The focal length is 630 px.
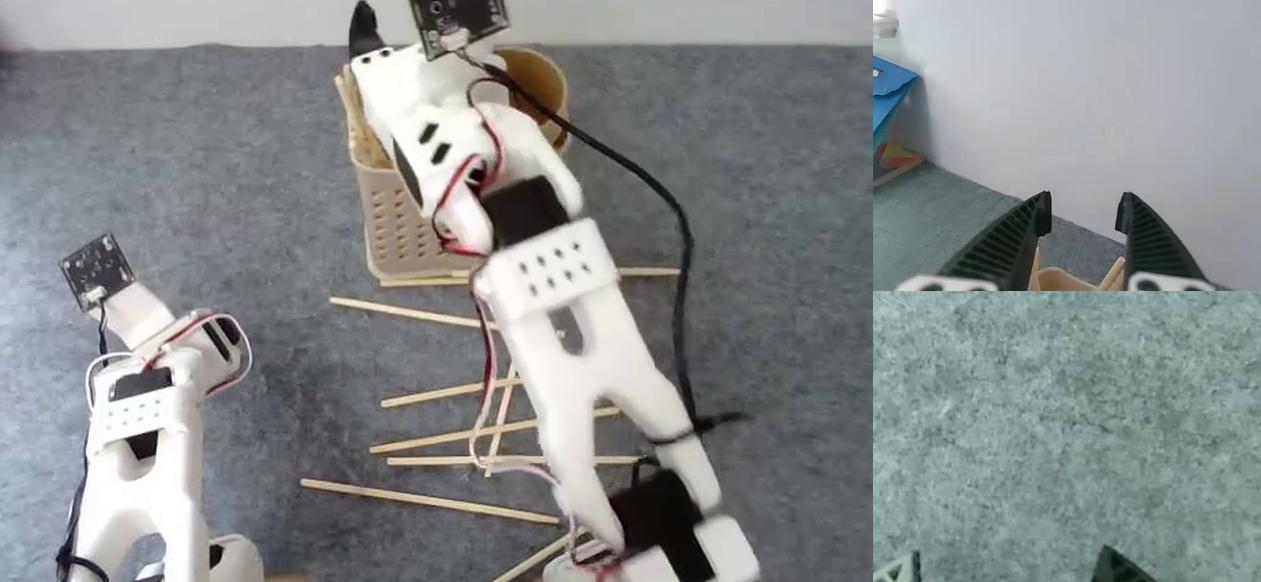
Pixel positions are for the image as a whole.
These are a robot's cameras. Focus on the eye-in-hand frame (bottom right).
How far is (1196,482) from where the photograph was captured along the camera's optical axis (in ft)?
0.56

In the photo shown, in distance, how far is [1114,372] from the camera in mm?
170

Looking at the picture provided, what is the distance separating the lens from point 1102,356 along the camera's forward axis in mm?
169

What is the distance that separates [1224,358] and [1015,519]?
74 millimetres

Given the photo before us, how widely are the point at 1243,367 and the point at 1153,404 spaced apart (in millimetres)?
29

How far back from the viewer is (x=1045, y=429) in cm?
16.0

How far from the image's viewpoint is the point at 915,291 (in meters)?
0.15

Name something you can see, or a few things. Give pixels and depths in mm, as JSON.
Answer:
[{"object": "grey carpet", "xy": [949, 342], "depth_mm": 156}]

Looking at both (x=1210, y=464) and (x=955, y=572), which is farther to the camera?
(x=1210, y=464)

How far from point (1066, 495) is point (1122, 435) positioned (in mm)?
22

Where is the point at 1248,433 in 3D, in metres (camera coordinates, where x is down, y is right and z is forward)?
(-0.001, 0.048, 0.180)

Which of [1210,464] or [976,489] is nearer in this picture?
[976,489]

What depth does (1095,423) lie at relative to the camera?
0.17 metres

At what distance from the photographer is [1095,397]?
166 mm

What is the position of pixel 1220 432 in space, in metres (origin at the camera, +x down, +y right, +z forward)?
(-0.001, 0.040, 0.177)

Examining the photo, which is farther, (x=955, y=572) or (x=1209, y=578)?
(x=1209, y=578)

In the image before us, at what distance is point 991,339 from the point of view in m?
0.16
